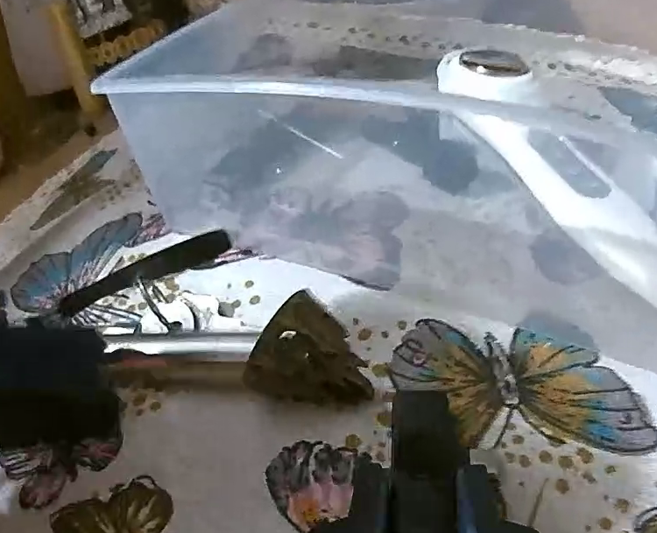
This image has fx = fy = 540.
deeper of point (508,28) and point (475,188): point (508,28)
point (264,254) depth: 20 cm
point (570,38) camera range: 25 cm
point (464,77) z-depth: 21 cm
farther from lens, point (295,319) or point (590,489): point (295,319)
